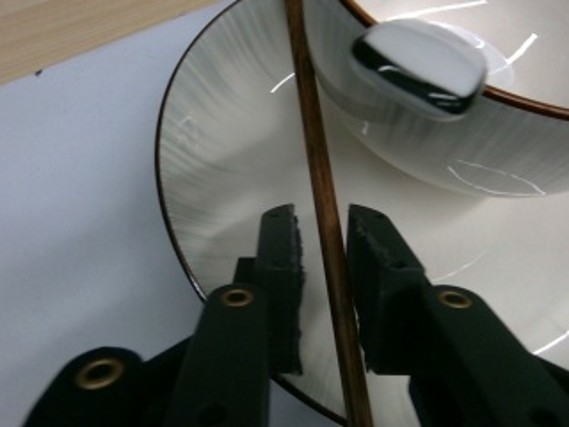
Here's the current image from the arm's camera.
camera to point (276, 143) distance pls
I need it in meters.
approximately 0.146 m
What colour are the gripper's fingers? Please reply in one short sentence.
The gripper's fingers are black.
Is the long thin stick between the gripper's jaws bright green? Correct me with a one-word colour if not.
Brown
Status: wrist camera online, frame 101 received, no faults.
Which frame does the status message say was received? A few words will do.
Frame 101
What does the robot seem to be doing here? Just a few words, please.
Gripping a thin wooden stick
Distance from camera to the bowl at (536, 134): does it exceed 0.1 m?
no
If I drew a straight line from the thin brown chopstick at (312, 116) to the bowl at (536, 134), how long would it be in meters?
approximately 0.051 m
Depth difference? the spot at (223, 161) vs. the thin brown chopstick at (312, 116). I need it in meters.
approximately 0.032 m
